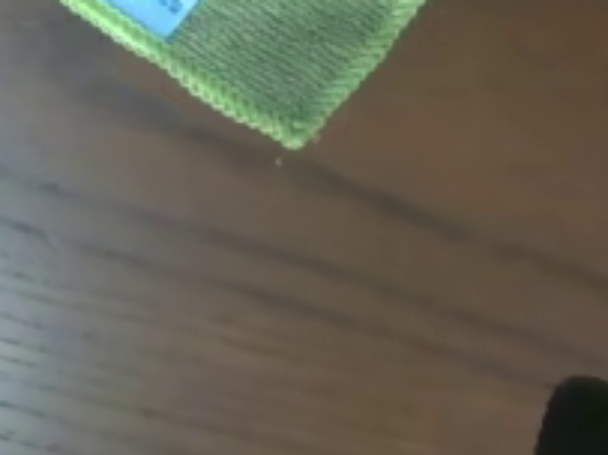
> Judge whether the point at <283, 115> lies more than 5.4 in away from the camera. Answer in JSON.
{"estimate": true}
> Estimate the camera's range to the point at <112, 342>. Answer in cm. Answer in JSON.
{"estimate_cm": 23.6}
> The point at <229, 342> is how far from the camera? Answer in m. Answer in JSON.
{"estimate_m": 0.240}
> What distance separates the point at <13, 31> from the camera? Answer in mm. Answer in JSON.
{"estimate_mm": 205}
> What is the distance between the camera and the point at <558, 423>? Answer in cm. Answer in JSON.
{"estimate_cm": 10.4}
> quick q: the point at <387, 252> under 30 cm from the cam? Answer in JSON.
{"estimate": true}
